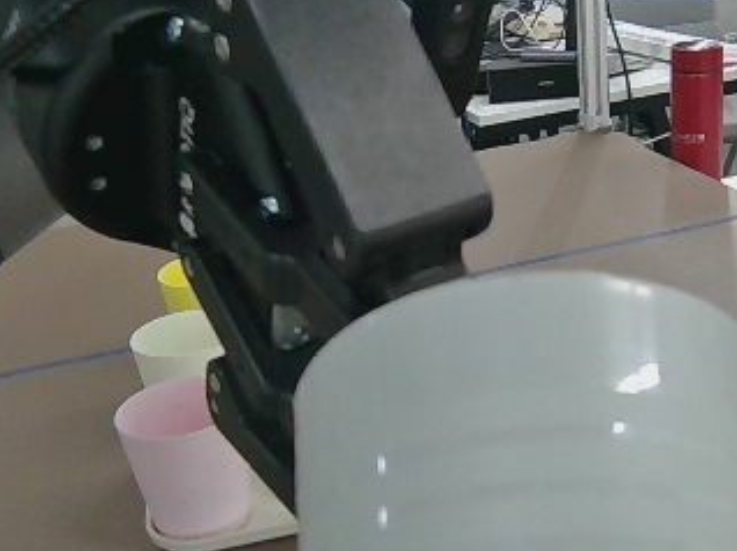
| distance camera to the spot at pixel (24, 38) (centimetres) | 24.9 |
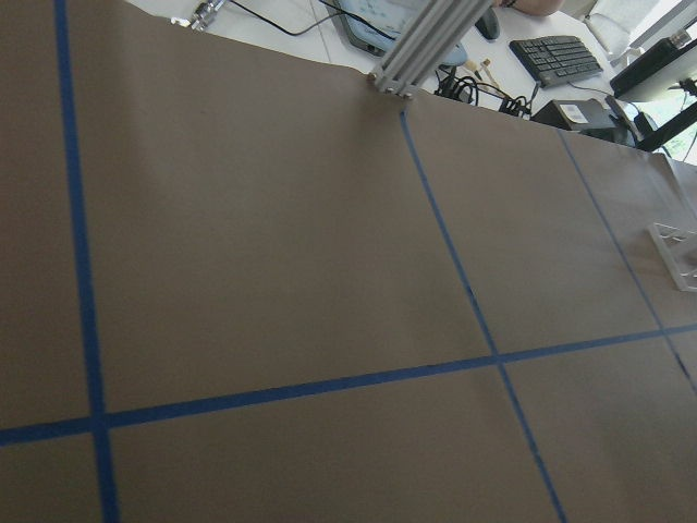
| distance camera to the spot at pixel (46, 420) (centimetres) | 32.0 |
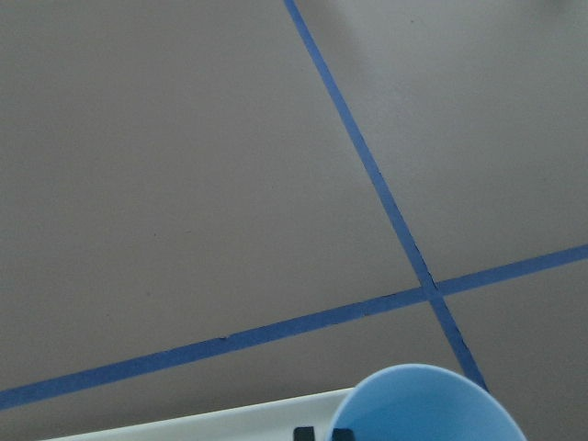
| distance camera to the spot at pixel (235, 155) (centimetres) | 32.4 |
